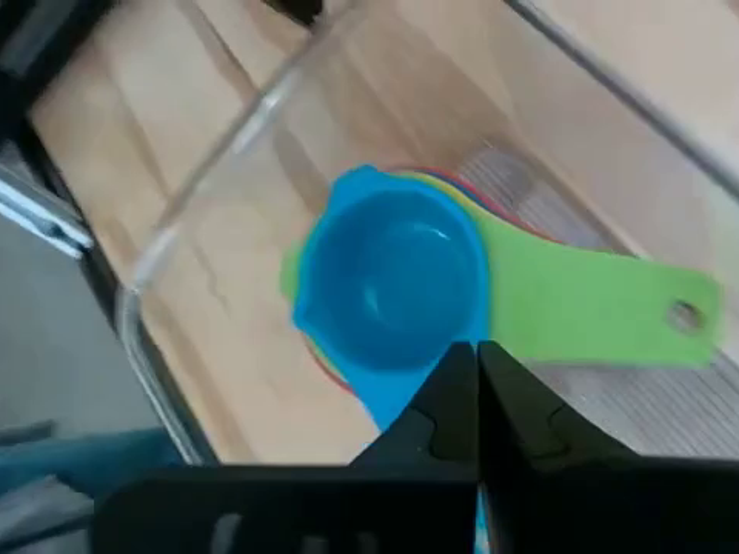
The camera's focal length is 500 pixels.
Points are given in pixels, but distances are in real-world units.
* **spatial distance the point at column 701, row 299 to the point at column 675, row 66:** 10.9 centimeters.
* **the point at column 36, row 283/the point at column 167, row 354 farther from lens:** The point at column 36, row 283.
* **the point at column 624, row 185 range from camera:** 19.5 centimeters.
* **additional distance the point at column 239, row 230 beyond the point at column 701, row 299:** 14.7 centimeters.
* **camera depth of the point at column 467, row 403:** 7.5 centimeters.
